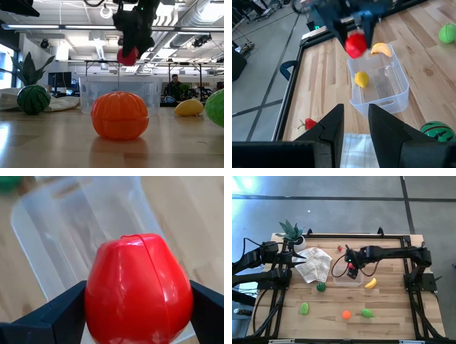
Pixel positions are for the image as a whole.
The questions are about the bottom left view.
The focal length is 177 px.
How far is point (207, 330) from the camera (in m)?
0.079
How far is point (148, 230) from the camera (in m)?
0.252
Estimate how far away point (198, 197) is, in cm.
25.1
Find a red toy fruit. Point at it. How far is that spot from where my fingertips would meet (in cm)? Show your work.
Where the fingertips would meet: pixel (137, 288), depth ≈ 10.9 cm
Red toy fruit: pixel (137, 293), depth ≈ 7.4 cm
Ahead = object depth - fingertip depth = 7.4 - 10.9 = -3.5 cm
Right of the fingertips ≈ -0.3 cm
Down from the fingertips ≈ -0.4 cm
Total distance = √(ahead² + right² + down²) = √((-3.5)² + (-0.3)² + (-0.4)²) = 3.5 cm
